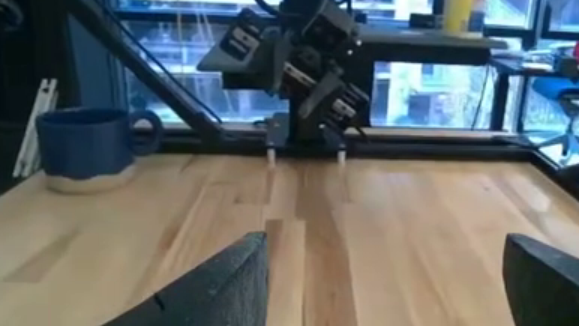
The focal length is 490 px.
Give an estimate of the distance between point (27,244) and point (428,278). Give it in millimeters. Just about 386 millimeters.
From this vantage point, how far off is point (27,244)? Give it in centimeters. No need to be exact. Somewhere near 50 centimeters.
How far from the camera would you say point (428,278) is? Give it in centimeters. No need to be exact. I'd say 44 centimeters.
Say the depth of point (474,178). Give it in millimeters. Roughly 688 millimeters from the viewpoint.
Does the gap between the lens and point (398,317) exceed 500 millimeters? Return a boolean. False
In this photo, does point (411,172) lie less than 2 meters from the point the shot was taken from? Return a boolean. True
